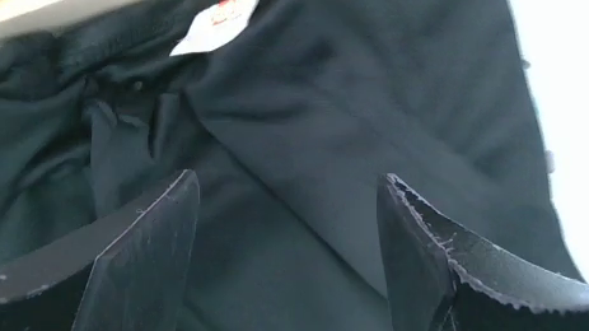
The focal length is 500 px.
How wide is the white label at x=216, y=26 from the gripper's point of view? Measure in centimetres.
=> ~1.5 centimetres
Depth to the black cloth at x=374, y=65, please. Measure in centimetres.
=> ~21.6 centimetres
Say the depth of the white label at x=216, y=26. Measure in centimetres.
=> ~19.6 centimetres
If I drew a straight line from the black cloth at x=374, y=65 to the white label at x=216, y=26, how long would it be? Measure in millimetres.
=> ~69 millimetres
